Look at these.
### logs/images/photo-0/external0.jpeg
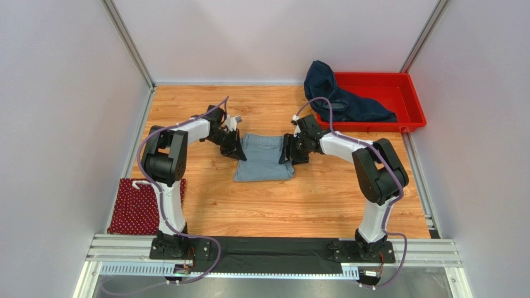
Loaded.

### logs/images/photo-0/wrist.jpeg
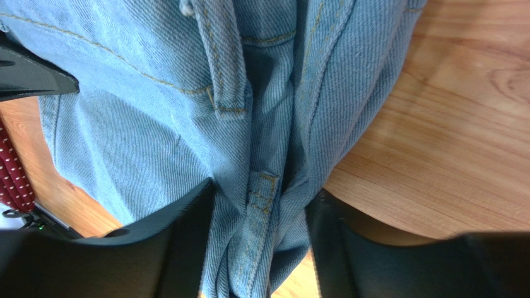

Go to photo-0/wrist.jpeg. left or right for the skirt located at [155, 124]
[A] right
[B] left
B
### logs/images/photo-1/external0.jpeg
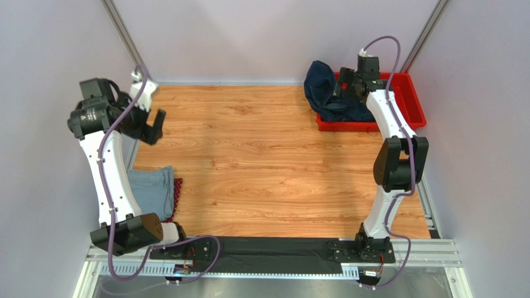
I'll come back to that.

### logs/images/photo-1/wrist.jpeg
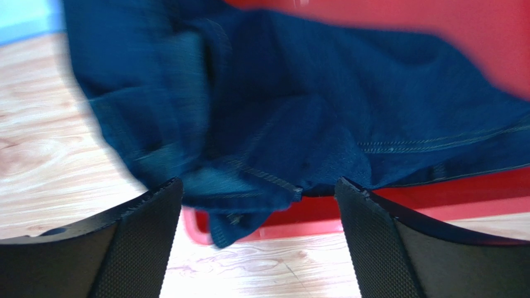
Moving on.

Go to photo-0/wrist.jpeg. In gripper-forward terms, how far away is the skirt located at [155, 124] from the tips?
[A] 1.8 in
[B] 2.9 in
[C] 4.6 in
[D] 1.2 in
D
